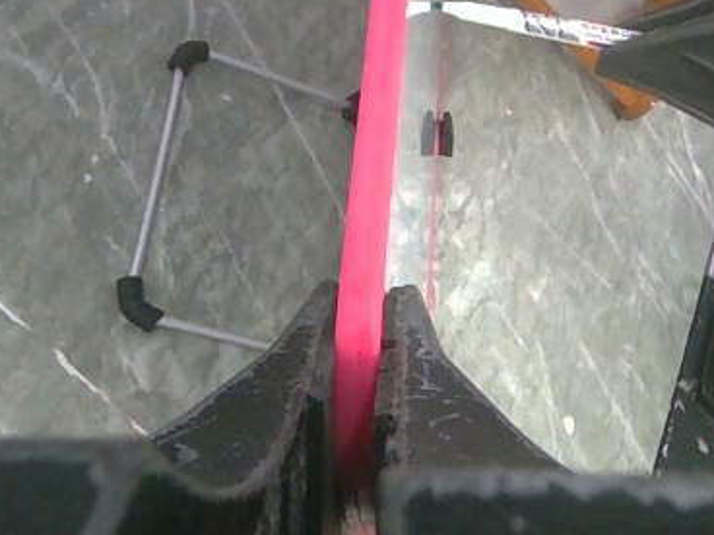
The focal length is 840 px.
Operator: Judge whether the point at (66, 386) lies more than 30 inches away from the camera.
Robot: no
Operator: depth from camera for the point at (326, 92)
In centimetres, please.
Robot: about 47.7 centimetres
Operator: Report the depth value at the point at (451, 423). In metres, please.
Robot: about 0.087 metres
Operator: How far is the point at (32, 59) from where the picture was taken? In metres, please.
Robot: about 0.379 metres
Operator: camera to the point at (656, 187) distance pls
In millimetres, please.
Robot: about 653 millimetres
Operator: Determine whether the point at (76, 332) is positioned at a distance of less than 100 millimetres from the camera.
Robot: no
